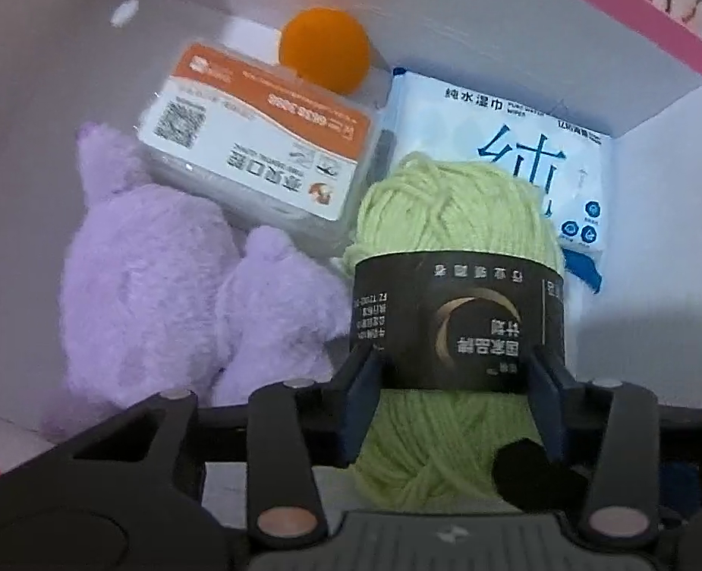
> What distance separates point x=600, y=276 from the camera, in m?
0.246 meters
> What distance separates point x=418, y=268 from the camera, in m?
0.166 meters
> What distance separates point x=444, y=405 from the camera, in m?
0.156 meters
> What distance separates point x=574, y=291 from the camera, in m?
0.258 meters
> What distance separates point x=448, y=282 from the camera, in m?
0.162 meters
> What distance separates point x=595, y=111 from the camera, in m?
0.247 meters
